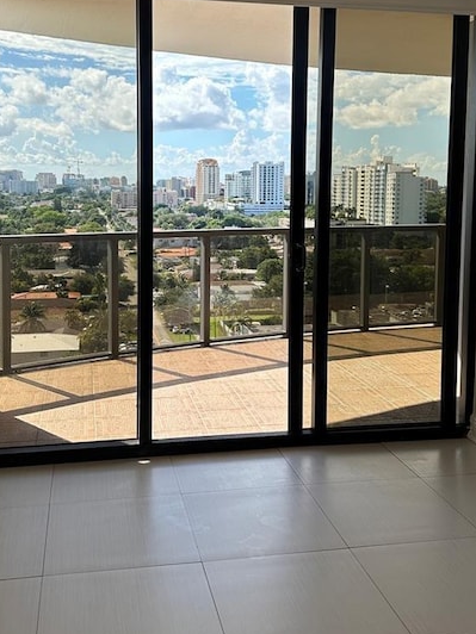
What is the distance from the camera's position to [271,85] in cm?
365

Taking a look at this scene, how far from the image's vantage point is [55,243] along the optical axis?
348 cm

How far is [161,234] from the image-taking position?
3724 millimetres

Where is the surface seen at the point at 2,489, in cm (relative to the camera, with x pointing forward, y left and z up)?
(328, 106, -77)

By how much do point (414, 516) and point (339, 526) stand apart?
34 centimetres

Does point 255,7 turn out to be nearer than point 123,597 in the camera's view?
No

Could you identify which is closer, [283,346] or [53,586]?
[53,586]

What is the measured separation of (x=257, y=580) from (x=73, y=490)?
1070 millimetres

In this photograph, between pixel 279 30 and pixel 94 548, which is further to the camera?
pixel 279 30

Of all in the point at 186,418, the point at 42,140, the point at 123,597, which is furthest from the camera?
the point at 186,418

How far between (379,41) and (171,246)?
1536 mm

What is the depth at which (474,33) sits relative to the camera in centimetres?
362

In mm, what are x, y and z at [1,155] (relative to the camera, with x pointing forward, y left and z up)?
(3340, 1138, 778)

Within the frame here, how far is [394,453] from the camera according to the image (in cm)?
377

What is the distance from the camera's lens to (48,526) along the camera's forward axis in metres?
2.94

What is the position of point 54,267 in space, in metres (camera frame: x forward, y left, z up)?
(3.51, 0.91, 0.25)

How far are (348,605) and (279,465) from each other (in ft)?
3.85

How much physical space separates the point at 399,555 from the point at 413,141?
6.82 ft

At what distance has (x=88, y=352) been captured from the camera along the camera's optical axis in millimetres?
3646

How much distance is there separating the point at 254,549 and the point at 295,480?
67 cm

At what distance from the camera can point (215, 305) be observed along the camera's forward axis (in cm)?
404

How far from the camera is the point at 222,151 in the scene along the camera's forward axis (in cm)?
369

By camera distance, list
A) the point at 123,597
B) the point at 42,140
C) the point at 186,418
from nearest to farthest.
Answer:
the point at 123,597 → the point at 42,140 → the point at 186,418
